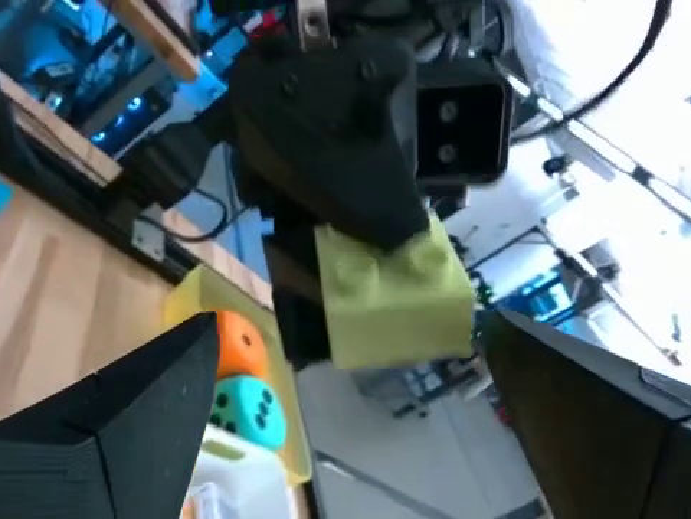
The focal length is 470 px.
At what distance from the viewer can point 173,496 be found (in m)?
0.08

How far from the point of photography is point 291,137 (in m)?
0.13

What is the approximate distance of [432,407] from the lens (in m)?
4.87

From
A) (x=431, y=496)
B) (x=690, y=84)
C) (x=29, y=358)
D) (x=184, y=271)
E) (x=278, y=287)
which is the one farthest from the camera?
(x=431, y=496)

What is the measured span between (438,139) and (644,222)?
4583mm

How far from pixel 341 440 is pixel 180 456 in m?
2.94

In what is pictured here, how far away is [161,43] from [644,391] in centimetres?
147.6

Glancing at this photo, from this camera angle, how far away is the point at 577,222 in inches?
176.68

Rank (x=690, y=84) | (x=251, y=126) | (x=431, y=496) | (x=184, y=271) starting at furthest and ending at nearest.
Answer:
1. (x=431, y=496)
2. (x=690, y=84)
3. (x=184, y=271)
4. (x=251, y=126)

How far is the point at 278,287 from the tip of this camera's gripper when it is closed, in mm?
65

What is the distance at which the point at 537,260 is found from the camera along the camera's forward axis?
4.59 m

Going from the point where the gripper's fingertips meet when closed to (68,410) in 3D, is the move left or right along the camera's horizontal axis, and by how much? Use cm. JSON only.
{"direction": "left", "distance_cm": 4.1}

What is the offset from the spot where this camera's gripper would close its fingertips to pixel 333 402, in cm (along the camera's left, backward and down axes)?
(8.8, -292.6, 90.5)

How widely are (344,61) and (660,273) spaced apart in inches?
186.91

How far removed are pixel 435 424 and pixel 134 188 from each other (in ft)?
15.37

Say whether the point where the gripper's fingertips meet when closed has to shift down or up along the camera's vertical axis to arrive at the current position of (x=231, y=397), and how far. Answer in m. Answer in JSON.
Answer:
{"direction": "down", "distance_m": 0.128}

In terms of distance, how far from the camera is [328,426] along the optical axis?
281.3 centimetres

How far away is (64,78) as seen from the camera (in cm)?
207.2

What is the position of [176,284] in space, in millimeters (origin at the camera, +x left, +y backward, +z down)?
(240, -651, 35)

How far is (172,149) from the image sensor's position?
1.705 ft

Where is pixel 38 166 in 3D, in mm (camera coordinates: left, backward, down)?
(345, -503, -104)

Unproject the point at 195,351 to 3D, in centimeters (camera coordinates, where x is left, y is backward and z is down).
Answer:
(2.8, -8.6, 1.7)

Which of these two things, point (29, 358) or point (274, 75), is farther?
point (29, 358)

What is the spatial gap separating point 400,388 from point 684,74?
2.94 metres

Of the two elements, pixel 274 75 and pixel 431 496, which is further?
pixel 431 496

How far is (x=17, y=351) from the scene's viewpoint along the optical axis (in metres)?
0.39

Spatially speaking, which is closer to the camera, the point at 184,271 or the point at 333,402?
the point at 184,271
